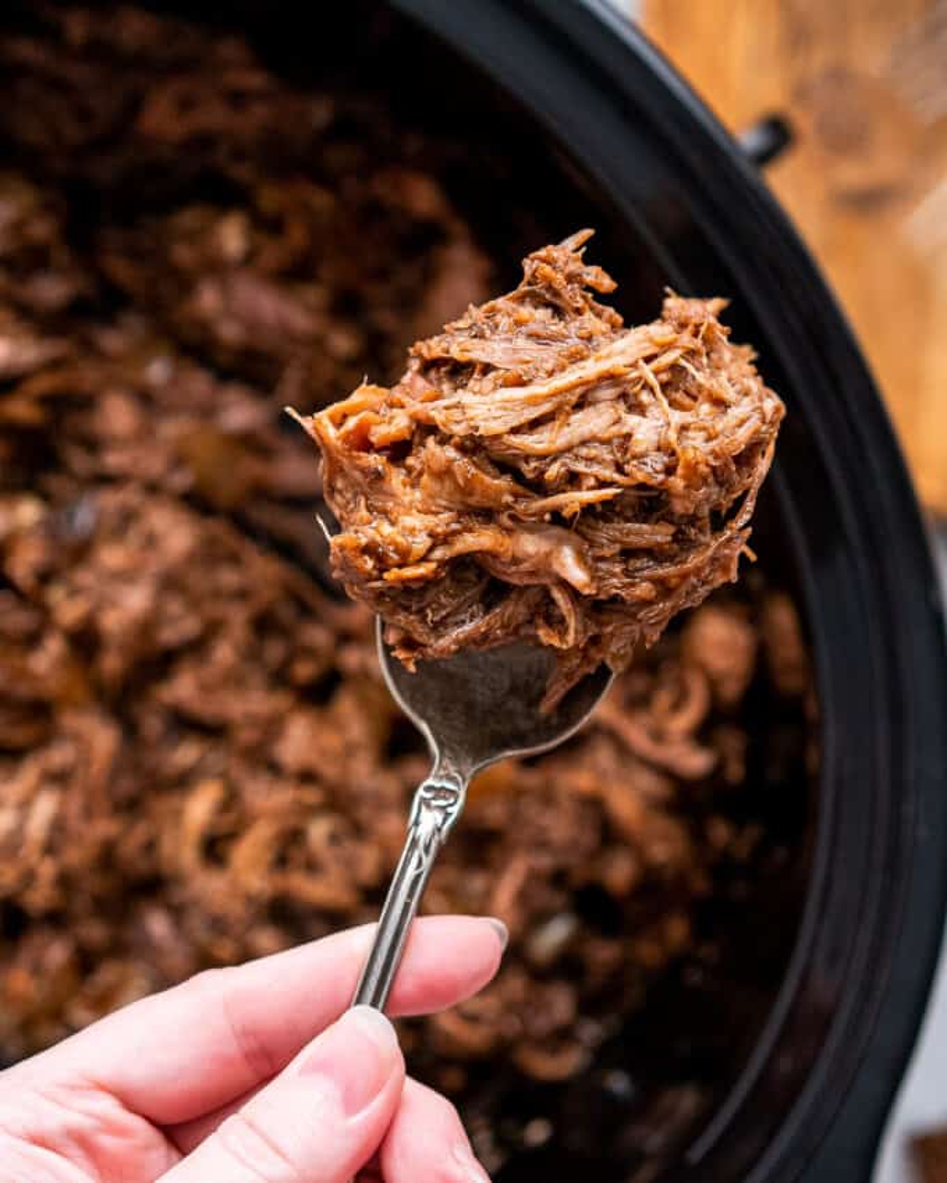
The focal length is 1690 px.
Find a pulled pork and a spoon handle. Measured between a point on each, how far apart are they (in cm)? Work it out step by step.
Pulled pork: pixel (548, 472), depth: about 23.5 cm
Spoon handle: pixel (411, 883), depth: about 25.7 cm
Gap across the image: about 6.4 cm
Depth gap = 25.7 - 23.5 = 2.2 cm
Straight-line distance = sqrt(gap across the image^2 + depth gap^2) = sqrt(6.4^2 + 2.2^2) = 6.8 cm
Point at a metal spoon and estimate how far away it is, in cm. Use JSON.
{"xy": [461, 749], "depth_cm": 27.2}
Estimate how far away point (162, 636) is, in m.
0.376
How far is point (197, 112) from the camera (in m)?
0.350
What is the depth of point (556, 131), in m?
0.294
